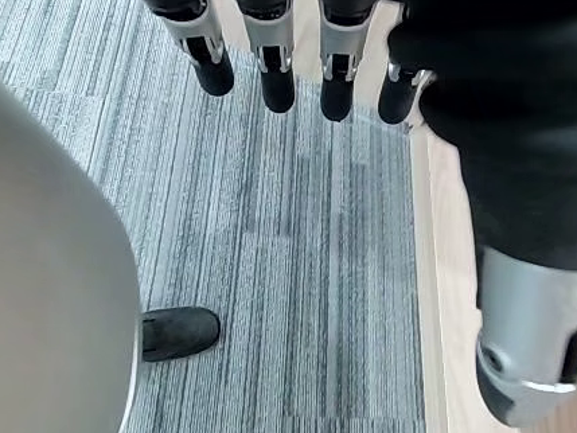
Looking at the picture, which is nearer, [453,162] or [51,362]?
[51,362]

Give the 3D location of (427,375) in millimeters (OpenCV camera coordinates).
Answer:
(187, 214, 561)

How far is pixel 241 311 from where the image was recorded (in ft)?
1.862

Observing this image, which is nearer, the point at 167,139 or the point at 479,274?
the point at 479,274

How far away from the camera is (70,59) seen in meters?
0.654

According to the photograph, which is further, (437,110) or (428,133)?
(428,133)

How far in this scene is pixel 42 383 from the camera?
4.70 inches

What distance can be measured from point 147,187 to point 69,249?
1.638 ft

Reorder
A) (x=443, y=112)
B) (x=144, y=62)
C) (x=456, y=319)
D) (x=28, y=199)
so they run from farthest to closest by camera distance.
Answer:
(x=144, y=62) > (x=456, y=319) > (x=28, y=199) > (x=443, y=112)

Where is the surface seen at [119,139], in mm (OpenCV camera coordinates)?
(-245, -113, 621)

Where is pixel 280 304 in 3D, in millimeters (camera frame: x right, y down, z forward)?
(-11, 121, 577)

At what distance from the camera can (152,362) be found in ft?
1.746

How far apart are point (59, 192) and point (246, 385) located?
46.9 cm

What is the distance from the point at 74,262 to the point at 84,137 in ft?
1.815

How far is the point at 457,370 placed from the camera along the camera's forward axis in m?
0.525

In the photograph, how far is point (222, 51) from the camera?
0.505 ft

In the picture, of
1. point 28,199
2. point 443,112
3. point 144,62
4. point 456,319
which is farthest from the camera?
point 144,62

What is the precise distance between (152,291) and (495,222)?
54.9cm

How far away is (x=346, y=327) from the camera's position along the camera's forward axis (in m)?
0.579

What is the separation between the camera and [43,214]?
0.118 metres

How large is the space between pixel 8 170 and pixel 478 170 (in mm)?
110

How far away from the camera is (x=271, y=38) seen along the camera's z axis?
141 millimetres

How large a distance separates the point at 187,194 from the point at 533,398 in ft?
1.855
